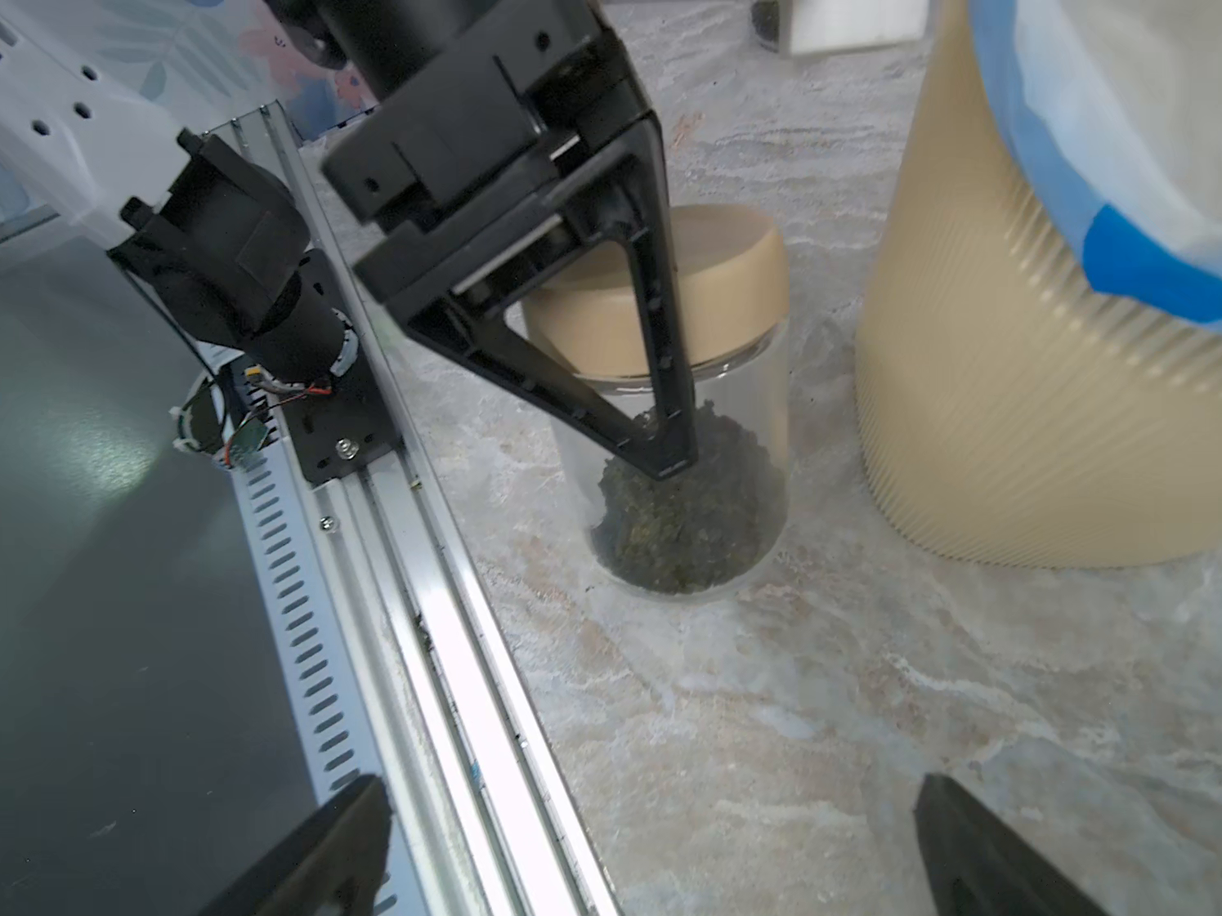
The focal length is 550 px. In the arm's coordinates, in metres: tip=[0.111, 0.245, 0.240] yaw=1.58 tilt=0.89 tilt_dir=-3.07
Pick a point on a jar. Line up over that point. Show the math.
Jar: at (681, 533)
Going straight down, the gripper lands at: (690, 771)
Gap right in the image: about 0.001 m
Gap up in the image: about 0.077 m
Image right, in the arm's axes = (cos(yaw), sin(yaw)) = (cos(1.58), sin(1.58)) = (-0.009, 1.000)
Image up, in the arm's axes = (-sin(yaw), cos(yaw)) = (-1.000, -0.009)
Move = gap right * image right + gap up * image up = 0.001 * (-0.009, 1.000) + 0.077 * (-1.000, -0.009) = (-0.077, 0.000) m
Goal = tip + move = (0.111, 0.245) + (-0.077, 0.000) = (0.034, 0.245) m
Distance to move = sqrt((-0.077)^2 + 0.000^2) = 0.077 m
Lined up before the move (within 0.02 m)? 0.077 >= 0.02, so no
